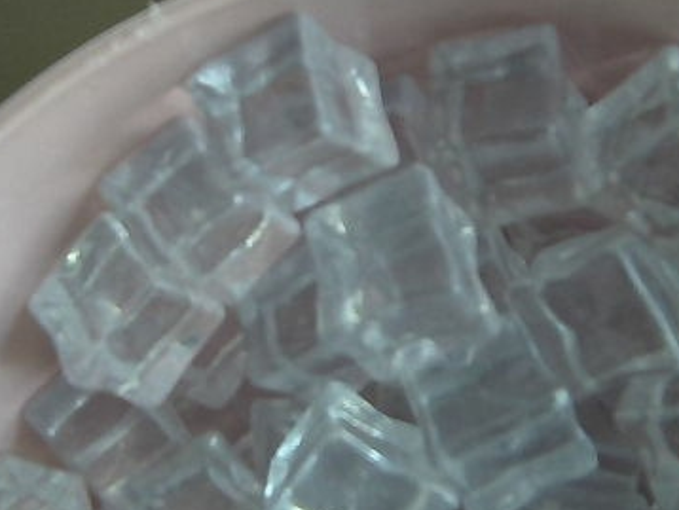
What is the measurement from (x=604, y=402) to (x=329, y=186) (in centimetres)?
5.4

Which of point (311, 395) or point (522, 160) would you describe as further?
point (311, 395)

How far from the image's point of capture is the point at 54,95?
11.8 centimetres

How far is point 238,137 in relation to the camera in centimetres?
13.2

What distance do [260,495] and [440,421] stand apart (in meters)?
0.035

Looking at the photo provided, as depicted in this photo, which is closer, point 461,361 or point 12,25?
point 461,361

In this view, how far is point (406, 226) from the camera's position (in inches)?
5.30

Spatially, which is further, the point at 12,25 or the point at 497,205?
the point at 12,25

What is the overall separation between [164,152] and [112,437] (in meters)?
0.055

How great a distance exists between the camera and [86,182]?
14.0cm

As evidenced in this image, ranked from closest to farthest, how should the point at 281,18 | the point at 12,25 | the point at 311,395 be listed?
the point at 281,18 → the point at 311,395 → the point at 12,25

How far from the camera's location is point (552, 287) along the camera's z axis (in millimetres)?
136

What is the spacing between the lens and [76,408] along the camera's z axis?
158 millimetres

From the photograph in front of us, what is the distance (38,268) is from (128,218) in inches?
0.74

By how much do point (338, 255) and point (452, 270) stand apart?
18 mm

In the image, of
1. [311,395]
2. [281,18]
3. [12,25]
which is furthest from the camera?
[12,25]

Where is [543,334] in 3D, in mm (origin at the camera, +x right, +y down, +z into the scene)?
(32, 12, 138)

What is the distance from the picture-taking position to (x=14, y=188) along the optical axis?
0.129 metres

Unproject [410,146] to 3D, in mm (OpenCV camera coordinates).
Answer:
(11, -17, 134)

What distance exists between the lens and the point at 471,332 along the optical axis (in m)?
0.138

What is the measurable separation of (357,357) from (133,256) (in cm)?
4.0

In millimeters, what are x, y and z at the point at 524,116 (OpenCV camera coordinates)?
(27, -20, 128)

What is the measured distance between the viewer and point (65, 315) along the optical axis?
5.74 inches
